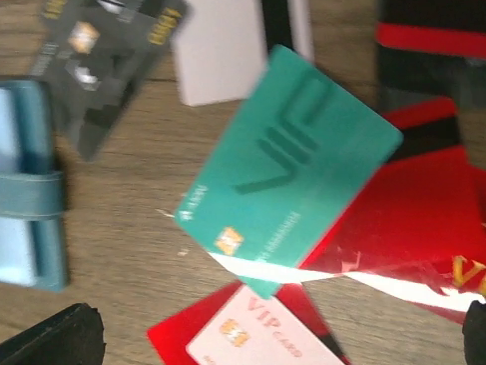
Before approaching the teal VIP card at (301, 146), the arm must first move 0.7 centimeters to the right and 2.4 centimeters up.
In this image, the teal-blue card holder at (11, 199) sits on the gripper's left.
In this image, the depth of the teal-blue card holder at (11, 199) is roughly 17.7 centimeters.
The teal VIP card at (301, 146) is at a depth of 14.4 centimeters.
